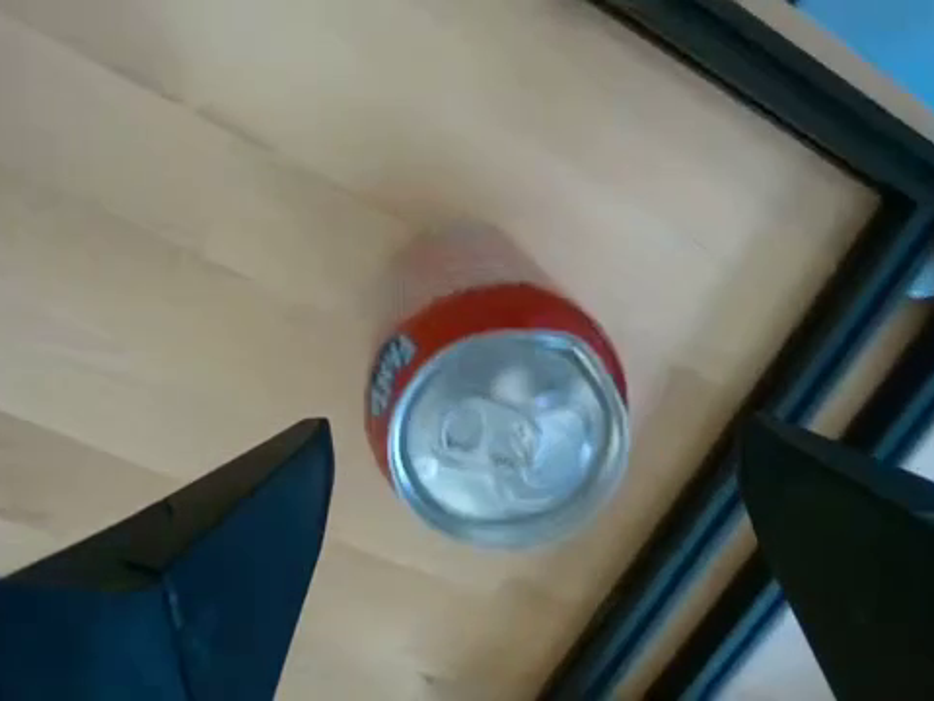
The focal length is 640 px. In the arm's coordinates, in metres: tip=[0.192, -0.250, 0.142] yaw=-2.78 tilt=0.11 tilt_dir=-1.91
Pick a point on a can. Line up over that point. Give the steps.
Can: pixel (497, 396)
Where the gripper would land: (509, 397)
Offset right in the picture ~ -0.003 m
Offset up in the picture ~ 0.001 m
Picture right, in the arm's axes = (cos(yaw), sin(yaw)) = (cos(-2.78), sin(-2.78)) = (-0.935, -0.354)
Picture up, in the arm's axes = (-sin(yaw), cos(yaw)) = (0.354, -0.935)
Move = offset right * picture right + offset up * picture up = -0.003 * (-0.935, -0.354) + 0.001 * (0.354, -0.935) = (0.003, 0.000) m
Goal = tip + move = (0.192, -0.250) + (0.003, 0.000) = (0.195, -0.250) m
Distance to move = sqrt(0.003**2 + 0.000**2) = 0.003 m
Lined up already (within 0.02 m)? 0.003 < 0.02, so yes
